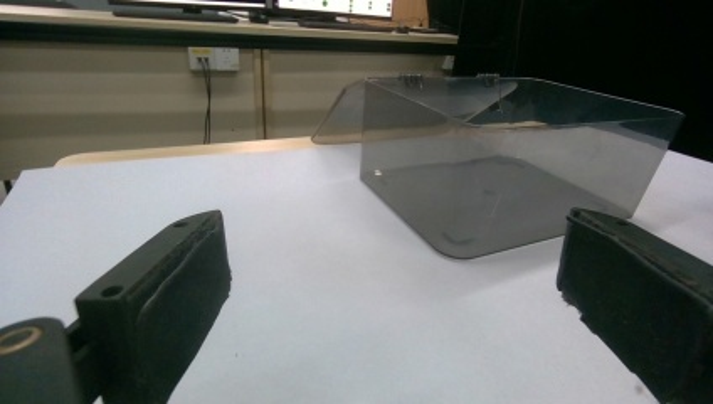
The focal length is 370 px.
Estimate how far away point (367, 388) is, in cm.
17.2
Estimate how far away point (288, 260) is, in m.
0.252
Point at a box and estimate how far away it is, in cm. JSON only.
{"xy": [507, 179], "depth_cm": 24.2}
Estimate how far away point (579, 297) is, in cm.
8.8
